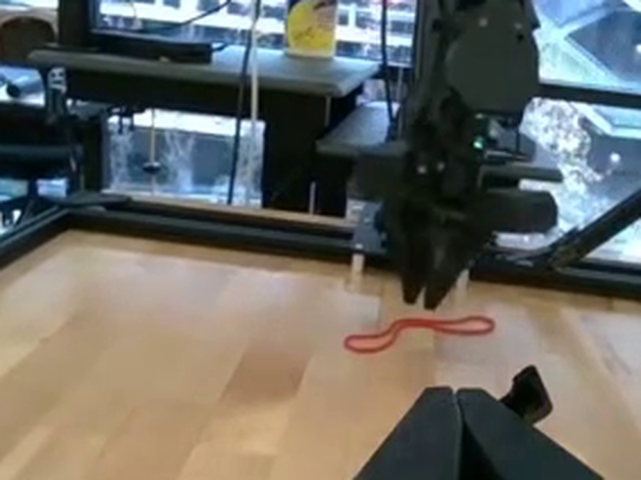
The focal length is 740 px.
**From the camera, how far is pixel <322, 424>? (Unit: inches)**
Roughly 18.0 inches from the viewpoint.

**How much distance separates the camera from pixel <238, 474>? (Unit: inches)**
I'd estimate 15.7 inches.

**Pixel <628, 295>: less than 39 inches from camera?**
Yes.

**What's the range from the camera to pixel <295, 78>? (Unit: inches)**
Around 43.1 inches.

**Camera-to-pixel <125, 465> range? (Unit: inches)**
About 15.7 inches.

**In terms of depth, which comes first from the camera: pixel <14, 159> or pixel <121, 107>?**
Pixel <121, 107> is nearer the lens.

